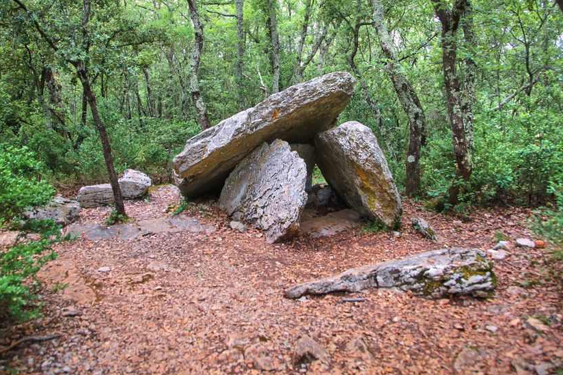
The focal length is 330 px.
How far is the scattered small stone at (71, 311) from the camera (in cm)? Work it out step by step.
Edges: (60, 312), (81, 312)
Actual size ~ 22.4 cm
Size in the image = 81 - 60 = 21 px
Distance = focal length * actual size / size in the image = 330 * 22.4 / 21 = 352.0 cm
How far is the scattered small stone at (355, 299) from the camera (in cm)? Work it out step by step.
Edges: (342, 300), (365, 300)
Actual size ~ 27.5 cm
Size in the image = 365 - 342 = 23 px
Distance = focal length * actual size / size in the image = 330 * 27.5 / 23 = 394.6 cm
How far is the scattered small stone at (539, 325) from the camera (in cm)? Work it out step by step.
Edges: (527, 318), (548, 331)
Actual size ~ 22.0 cm
Size in the image = sqrt((548 - 527)**2 + (331 - 318)**2) = 25 px
Distance = focal length * actual size / size in the image = 330 * 22.0 / 25 = 290.4 cm
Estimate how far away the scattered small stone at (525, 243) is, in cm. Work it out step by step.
Edges: (515, 241), (535, 244)
Actual size ~ 29.1 cm
Size in the image = sqrt((535 - 515)**2 + (244 - 241)**2) = 20 px
Distance = focal length * actual size / size in the image = 330 * 29.1 / 20 = 480.1 cm
